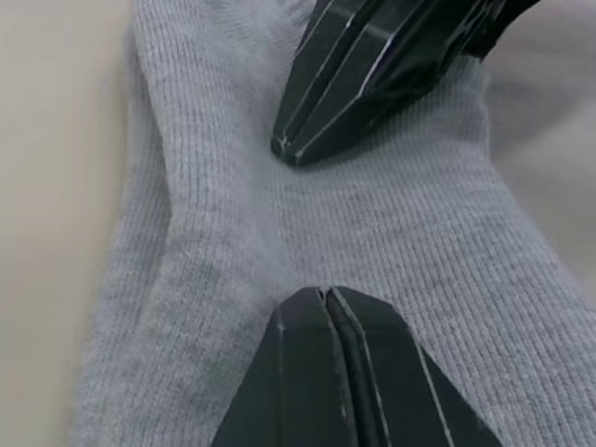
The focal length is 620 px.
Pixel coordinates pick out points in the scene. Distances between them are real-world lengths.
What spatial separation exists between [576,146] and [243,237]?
112 mm

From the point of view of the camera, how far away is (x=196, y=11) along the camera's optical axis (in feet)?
0.49

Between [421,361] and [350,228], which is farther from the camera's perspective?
[350,228]

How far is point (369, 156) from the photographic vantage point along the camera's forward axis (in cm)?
13.4

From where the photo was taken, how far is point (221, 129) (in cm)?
11.3

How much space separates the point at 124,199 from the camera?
4.45 inches

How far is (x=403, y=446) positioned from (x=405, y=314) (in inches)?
1.81

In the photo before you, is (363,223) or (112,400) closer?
(112,400)

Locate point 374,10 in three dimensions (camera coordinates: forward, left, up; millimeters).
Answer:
(137, -16, 46)

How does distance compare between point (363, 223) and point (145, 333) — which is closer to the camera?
point (145, 333)

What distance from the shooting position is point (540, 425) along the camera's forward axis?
3.48 inches

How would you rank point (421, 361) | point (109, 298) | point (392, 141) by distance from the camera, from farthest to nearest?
point (392, 141) > point (109, 298) > point (421, 361)

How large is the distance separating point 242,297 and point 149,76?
58mm

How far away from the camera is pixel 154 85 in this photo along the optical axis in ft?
0.40

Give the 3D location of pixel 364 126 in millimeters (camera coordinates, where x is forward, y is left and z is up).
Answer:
(133, -14, 20)

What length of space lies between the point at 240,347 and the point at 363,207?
0.154 feet

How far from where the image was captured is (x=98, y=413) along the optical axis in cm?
8.1

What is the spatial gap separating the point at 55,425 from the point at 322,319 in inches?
1.66

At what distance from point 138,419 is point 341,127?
0.07 meters

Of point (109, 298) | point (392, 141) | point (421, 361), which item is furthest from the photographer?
point (392, 141)

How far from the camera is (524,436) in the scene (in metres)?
0.09

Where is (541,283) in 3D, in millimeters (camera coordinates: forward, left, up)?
(108, -42, -10)

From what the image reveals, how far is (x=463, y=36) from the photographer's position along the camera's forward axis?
151mm
